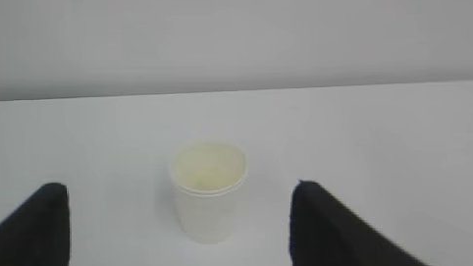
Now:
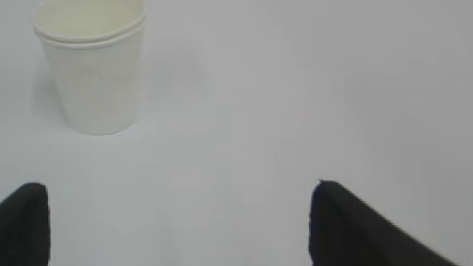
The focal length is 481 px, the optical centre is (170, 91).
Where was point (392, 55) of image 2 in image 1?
[441, 185]
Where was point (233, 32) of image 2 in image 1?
[308, 148]
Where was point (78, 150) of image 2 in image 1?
[189, 256]
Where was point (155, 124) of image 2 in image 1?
[245, 237]
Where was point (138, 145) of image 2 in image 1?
[233, 257]
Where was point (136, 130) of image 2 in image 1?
[232, 241]
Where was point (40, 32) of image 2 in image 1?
[174, 182]
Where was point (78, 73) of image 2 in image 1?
[197, 209]
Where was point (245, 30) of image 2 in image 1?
[318, 146]
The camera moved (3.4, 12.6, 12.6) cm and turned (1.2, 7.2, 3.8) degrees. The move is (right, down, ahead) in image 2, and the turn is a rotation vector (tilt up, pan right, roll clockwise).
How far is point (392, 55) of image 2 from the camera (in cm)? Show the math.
In image 1: (441, 185)
Lens distortion: small
Corrected for the turn = (441, 185) rotated by (-1.2, -7.2, -3.8) degrees = (373, 174)
Shift in y = 174 - 55 = 119 px
Pixels from centre = 174 - 91 = 83 px
Depth = (focal length * move down - pixels from centre * move ahead) / shift = (481 * 12.6 - 83 * 12.6) / 119 = (6060.6 - 1045.8) / 119 = 5014.8 / 119 = 42.1 cm
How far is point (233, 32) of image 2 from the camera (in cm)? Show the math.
In image 1: (308, 148)
Lens distortion: small
Corrected for the turn = (308, 148) rotated by (-1.2, -7.2, -3.8) degrees = (249, 149)
Shift in y = 149 - 32 = 117 px
Pixels from centre = 149 - 91 = 58 px
Depth = (focal length * move down - pixels from centre * move ahead) / shift = (481 * 12.6 - 58 * 12.6) / 117 = (6060.6 - 730.8) / 117 = 5329.8 / 117 = 45.6 cm
